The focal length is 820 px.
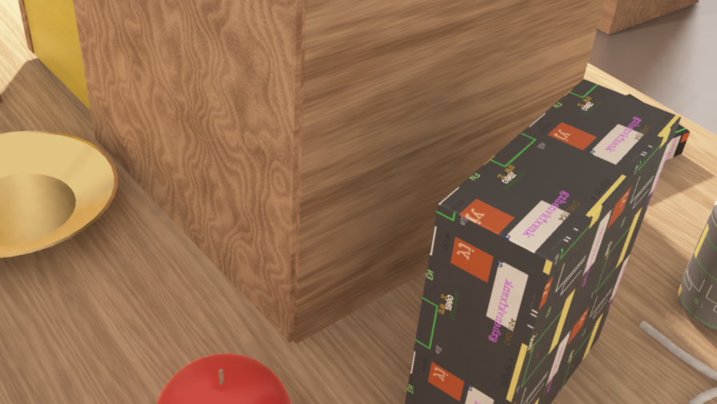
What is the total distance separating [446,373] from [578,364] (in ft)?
0.513

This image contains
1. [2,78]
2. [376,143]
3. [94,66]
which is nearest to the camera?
[376,143]

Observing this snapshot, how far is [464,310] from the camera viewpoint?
419 mm

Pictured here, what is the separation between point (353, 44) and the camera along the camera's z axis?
17.60 inches

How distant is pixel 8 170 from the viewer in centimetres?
68.7

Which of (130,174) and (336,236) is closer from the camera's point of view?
(336,236)

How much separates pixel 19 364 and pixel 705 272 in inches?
18.80

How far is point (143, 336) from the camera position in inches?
22.23

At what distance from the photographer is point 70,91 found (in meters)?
0.798

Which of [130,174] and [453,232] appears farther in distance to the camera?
[130,174]

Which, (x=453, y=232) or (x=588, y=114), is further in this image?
(x=588, y=114)

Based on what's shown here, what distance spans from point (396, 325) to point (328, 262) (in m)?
0.082

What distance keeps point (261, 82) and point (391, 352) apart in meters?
0.215

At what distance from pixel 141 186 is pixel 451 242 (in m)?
0.370

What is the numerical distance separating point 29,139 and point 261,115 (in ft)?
1.028

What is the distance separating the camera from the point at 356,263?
0.564m

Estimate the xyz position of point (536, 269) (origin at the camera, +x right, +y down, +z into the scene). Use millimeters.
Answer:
(82, 31, 376)

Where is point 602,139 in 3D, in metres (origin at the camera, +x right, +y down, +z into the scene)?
(0.134, -0.034, 0.447)

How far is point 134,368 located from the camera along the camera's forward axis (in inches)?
21.37

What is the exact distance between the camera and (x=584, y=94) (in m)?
0.484

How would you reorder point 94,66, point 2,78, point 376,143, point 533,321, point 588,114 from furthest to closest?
point 2,78, point 94,66, point 376,143, point 588,114, point 533,321

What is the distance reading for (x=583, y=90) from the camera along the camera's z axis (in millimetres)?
488

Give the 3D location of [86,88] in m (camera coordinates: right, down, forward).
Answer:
(-0.250, -0.104, 0.749)
